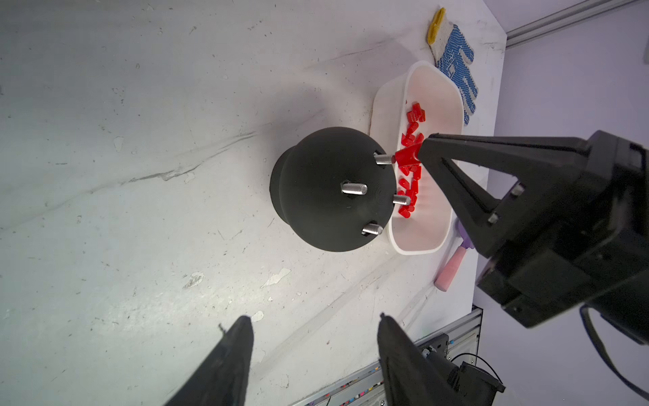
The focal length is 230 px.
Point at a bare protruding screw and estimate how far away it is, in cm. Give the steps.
Location: (350, 188)
Endpoints: (341, 187), (367, 189)
Apparent span = √((367 − 341)² + (189 − 187)²) = 26 px
True span ≈ 2.0 cm
Distance = focal length × true span / apparent span = 230 × 2.0 / 26 = 17.7 cm
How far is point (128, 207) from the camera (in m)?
0.191
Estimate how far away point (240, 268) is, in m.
0.249
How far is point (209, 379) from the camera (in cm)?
6.1
